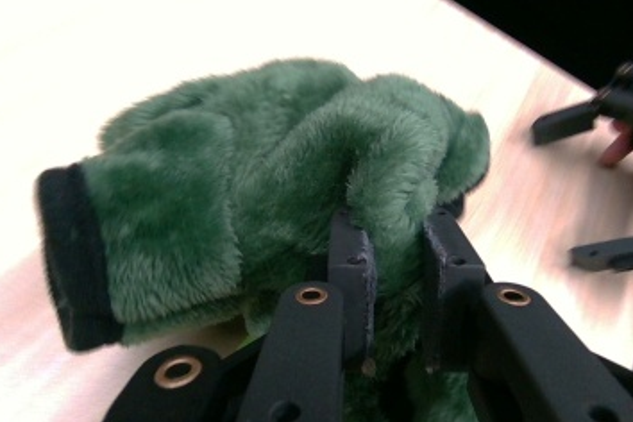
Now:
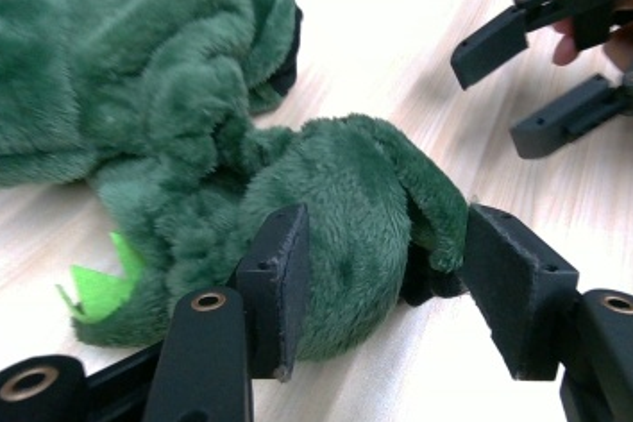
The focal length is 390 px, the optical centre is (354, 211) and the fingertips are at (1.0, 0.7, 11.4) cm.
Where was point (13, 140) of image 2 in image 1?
[171, 304]
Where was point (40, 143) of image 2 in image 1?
[197, 301]
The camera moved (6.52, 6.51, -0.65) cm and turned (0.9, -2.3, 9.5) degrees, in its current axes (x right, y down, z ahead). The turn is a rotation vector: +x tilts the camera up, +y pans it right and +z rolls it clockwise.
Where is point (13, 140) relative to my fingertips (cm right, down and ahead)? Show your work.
Same point in image 1: (171, 304)
Lens distortion: small
Corrected for the turn = (171, 304) rotated by (-0.9, 2.3, -9.5) degrees = (207, 336)
Shift in y = 336 - 140 = 196 px
Pixels from centre = 336 - 211 = 125 px
Depth = (focal length × move down - pixels from centre × move ahead) / shift = (390 × 6.51 - 125 × (-0.65)) / 196 = (2538.9 - (-81.25)) / 196 = 2620.15 / 196 = 13.4 cm
Right of the camera ≈ -11.9 cm
Down from the camera ≈ -2.5 cm
From the fingertips = (right, down, depth) - fingertips = (-11.9, -2.5, 13.4) - (1.0, 0.7, 11.4) = (-12.9, -3.2, 2.0) cm
Between the fingers? no
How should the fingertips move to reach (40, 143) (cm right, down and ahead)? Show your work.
Same point in image 1: (197, 301)
Lens distortion: small
Corrected for the turn = (197, 301) rotated by (-0.9, 2.3, -9.5) degrees = (231, 329)
Shift in x = 231 - 40 = 191 px
Pixels from centre = 231 - 354 = -123 px
Depth = (focal length × move right - pixels from centre × move ahead) / shift = (390 × 6.52 - (-123) × (-0.65)) / 191 = (2542.8 - 79.95) / 191 = 2462.85 / 191 = 12.9 cm
Right of the camera = (x - centre x) × depth / focal length = (40 - 354) × 12.9 / 390 = -10.4 cm
Down from the camera = (y - centre y) × depth / focal length = (143 - 211) × 12.9 / 390 = -2.2 cm
From the fingertips = (right, down, depth) - fingertips = (-10.4, -2.2, 12.9) - (1.0, 0.7, 11.4) = (-11.4, -2.9, 1.5) cm
Between the fingers? no
